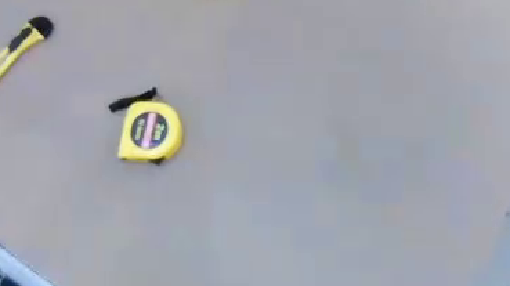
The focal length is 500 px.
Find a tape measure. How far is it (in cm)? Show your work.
Pixel: (152, 134)
Opposite edges: (121, 137), (178, 117)
Apparent size = √((178 - 121)² + (137 - 117)²) = 60 px
Physical size ≈ 6.1 cm
Depth = focal length × physical size / apparent size = 500 × 6.1 / 60 = 50.8 cm
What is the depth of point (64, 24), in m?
0.522
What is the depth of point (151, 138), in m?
0.474
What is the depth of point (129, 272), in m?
0.477
